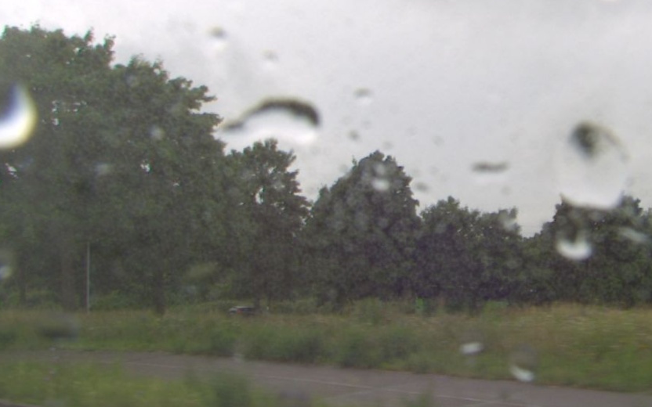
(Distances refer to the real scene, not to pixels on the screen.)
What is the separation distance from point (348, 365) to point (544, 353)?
11.6ft

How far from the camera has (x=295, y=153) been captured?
56.0 metres

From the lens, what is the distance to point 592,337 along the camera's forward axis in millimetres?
13120

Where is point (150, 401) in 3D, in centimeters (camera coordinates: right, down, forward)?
(-202, 223, 919)

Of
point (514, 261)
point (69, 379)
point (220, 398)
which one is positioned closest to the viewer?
point (220, 398)

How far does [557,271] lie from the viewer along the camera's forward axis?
226 ft

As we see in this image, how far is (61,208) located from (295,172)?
19710 mm

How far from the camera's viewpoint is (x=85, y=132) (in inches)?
1237

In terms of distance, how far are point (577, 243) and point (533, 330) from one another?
2016 inches

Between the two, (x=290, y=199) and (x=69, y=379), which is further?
(x=290, y=199)

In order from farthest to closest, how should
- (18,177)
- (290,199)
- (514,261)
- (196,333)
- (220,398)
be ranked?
(514,261) > (290,199) > (18,177) > (196,333) > (220,398)

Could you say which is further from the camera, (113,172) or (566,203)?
(566,203)

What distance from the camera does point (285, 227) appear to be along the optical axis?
5499 centimetres

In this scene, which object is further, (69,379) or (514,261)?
(514,261)

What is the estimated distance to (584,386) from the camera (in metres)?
9.99

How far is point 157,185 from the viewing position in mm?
33674

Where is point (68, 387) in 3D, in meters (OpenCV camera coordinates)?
(-3.54, 2.50, 11.21)

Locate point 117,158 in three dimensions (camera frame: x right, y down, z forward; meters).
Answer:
(-7.89, -1.58, 31.82)

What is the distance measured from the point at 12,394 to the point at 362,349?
5.46m

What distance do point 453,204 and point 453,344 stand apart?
50893mm

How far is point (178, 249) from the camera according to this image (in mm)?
38812

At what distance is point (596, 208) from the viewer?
2500 inches

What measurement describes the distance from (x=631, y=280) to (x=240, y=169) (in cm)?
3926
